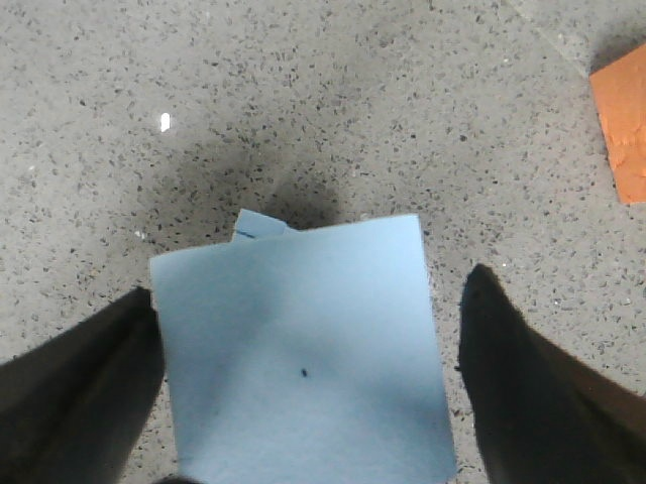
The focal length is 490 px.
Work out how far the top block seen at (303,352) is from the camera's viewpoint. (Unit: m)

About 0.106 m

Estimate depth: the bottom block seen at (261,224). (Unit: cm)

About 16.7 cm

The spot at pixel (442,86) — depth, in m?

About 0.232 m

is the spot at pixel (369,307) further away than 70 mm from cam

Yes

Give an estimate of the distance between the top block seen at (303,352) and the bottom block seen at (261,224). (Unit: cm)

About 6.9 cm

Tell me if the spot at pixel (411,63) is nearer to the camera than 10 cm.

No

